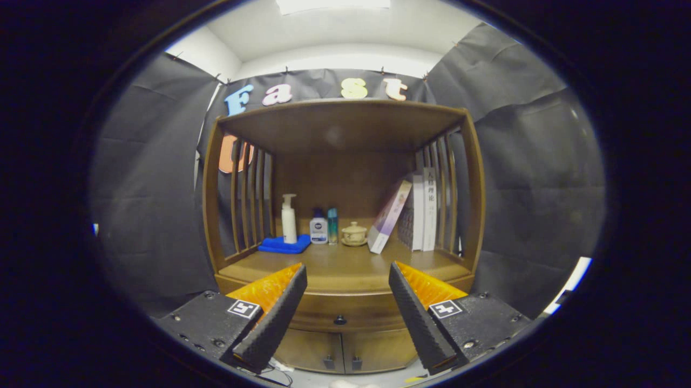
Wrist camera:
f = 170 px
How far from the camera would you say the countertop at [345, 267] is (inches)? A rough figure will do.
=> ~15 in
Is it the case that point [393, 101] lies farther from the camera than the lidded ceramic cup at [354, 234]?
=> no
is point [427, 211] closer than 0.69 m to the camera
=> yes
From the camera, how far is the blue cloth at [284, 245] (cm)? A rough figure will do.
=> ~47 cm
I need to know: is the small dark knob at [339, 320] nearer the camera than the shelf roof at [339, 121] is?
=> yes
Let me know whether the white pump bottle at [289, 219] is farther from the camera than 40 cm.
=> yes
